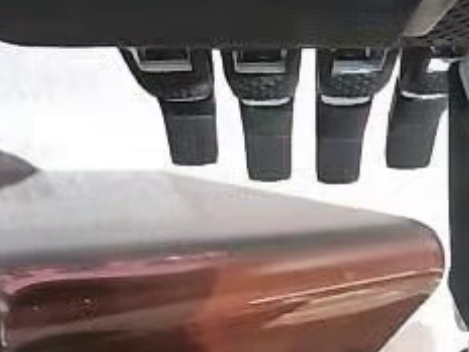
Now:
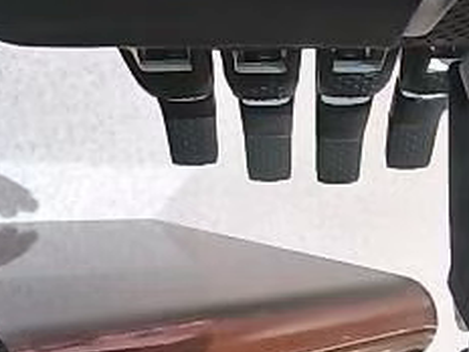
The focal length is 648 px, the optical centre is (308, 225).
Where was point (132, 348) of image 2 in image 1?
[121, 277]
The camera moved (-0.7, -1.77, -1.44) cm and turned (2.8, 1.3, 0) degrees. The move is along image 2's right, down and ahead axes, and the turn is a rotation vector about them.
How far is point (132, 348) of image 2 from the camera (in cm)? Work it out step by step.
In image 1: (121, 277)
Lens distortion: small
Corrected for the turn = (121, 277) rotated by (-2.8, -1.3, 0) degrees = (104, 309)
Disparity in y = 309 - 348 = -39 px
Pixels from centre = 309 - 225 = 84 px
Depth = (focal length * move down - pixels from centre * move ahead) / disparity = (648 * (-1.77) - 84 * (-1.44)) / (-39) = (-1146.96 - (-120.96)) / (-39) = -1026 / (-39) = 26.3 cm
